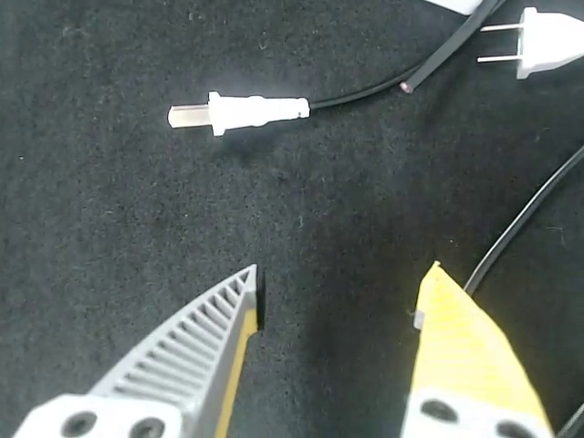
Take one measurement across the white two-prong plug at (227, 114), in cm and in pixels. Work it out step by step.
Actual span ≈ 4.8 cm
Edges: (169, 110), (291, 119)
Span in pixels = √((291 − 169)² + (119 − 110)²) = 122 px
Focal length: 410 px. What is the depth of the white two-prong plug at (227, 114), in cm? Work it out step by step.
Distance from the camera = focal length × actual span ÷ span in pixels = 410 × 4.8 ÷ 122 = 16.1 cm
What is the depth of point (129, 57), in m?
0.18
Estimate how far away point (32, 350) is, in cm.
16.5
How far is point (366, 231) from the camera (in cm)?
16.3
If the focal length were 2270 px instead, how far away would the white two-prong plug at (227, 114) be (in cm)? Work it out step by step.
Distance from the camera = focal length × actual span ÷ span in pixels = 2270 × 4.8 ÷ 122 = 89.3 cm
